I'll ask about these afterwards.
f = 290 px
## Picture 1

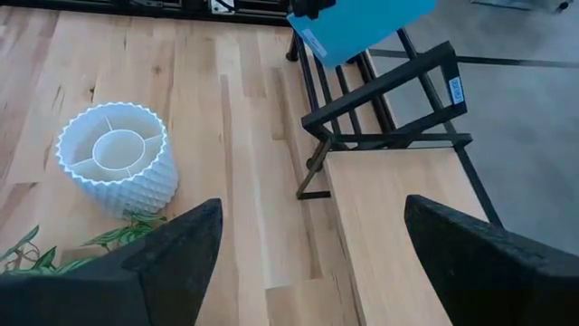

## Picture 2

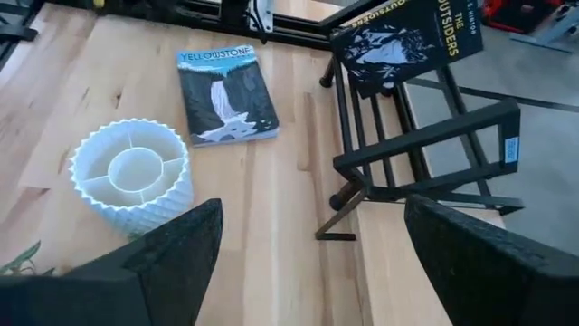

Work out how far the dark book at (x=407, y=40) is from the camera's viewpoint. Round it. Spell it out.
Nineteen inches.
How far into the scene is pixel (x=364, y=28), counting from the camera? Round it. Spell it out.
Nineteen inches.
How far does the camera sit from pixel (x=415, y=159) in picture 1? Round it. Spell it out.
Fifteen inches.
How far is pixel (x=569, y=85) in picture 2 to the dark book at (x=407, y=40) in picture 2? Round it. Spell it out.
One hundred twenty-four inches.
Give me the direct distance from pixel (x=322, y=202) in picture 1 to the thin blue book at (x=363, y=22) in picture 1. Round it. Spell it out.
Thirteen inches.
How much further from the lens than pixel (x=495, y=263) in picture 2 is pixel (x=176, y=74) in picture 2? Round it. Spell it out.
Nineteen inches.
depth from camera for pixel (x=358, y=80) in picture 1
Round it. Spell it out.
Twenty-six inches.
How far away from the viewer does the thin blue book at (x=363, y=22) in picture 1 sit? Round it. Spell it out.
Twenty inches.
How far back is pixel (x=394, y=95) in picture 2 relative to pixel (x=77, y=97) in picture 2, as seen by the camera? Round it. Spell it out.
Seven inches.
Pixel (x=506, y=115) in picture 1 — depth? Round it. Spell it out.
Eighty-four inches.
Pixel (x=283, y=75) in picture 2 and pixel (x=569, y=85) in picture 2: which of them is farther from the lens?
Pixel (x=569, y=85) in picture 2.
